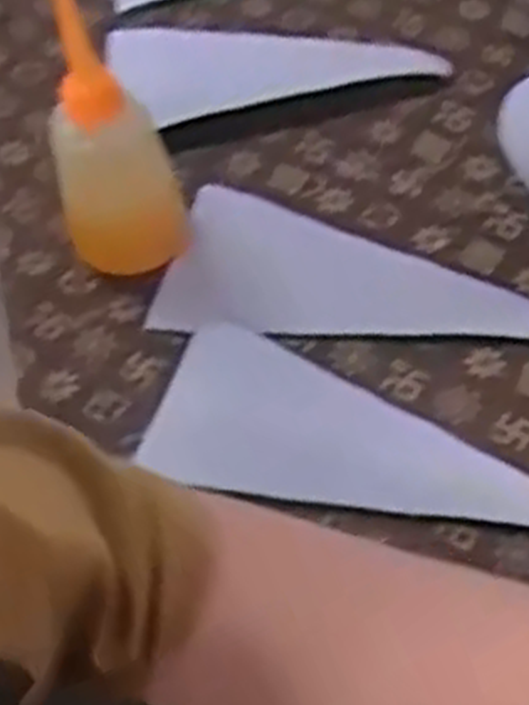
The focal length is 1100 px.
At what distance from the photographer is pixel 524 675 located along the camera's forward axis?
391 mm

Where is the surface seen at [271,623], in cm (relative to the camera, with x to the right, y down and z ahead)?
(0.2, 8.9, 35.7)

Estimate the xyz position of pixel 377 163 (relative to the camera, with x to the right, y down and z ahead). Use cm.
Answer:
(7.1, -11.8, 69.4)

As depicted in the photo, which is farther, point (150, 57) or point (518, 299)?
point (150, 57)

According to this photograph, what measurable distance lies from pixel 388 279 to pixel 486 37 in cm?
22.8

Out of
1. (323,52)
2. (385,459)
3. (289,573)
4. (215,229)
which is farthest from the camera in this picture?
(323,52)

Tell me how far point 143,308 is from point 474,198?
21.3 centimetres

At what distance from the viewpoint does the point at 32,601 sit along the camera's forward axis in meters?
0.294

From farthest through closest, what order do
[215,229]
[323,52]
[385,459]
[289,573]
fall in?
[323,52]
[215,229]
[385,459]
[289,573]

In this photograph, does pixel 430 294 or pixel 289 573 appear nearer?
pixel 289 573

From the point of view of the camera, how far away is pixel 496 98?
27.92 inches

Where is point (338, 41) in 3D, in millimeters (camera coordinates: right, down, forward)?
(50, -208, 749)

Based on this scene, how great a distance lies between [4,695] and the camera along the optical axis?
0.239m

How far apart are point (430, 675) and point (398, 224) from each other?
0.349 meters

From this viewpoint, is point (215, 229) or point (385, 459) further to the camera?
point (215, 229)

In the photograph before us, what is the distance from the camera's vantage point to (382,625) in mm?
378

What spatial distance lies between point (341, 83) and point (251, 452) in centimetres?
27.0

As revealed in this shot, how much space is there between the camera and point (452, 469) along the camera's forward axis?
56.1cm

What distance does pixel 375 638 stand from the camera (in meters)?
0.377

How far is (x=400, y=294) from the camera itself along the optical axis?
24.38 inches

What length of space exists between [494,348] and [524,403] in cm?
3.7

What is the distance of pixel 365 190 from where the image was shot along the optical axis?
688 mm

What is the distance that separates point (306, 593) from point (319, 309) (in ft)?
0.913
